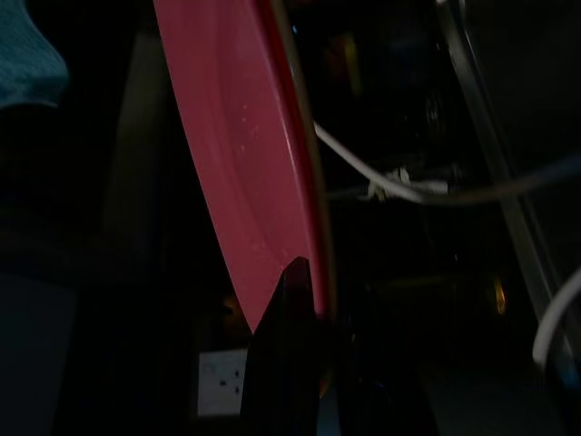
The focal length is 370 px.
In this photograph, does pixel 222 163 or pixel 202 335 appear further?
pixel 202 335

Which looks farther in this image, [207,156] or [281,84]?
[207,156]

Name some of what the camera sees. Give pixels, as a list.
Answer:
- plate (245, 164)

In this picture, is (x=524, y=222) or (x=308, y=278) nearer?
(x=308, y=278)

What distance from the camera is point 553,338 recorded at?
1.075ft

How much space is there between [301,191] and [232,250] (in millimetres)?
153

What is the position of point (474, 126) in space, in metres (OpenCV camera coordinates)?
(0.240, -0.120, 0.486)

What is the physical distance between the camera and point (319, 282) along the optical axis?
0.081 meters

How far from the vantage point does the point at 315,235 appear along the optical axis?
0.080m

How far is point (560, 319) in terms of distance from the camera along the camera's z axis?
324 millimetres

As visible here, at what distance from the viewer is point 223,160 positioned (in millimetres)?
202

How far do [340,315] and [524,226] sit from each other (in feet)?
1.252

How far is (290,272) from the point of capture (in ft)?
0.284

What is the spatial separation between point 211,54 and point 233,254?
11.3cm

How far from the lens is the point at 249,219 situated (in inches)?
7.42

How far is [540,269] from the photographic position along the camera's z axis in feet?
1.187

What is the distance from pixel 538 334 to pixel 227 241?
0.301 metres

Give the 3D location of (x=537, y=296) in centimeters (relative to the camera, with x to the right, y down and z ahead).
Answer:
(24.3, 7.9, 36.2)
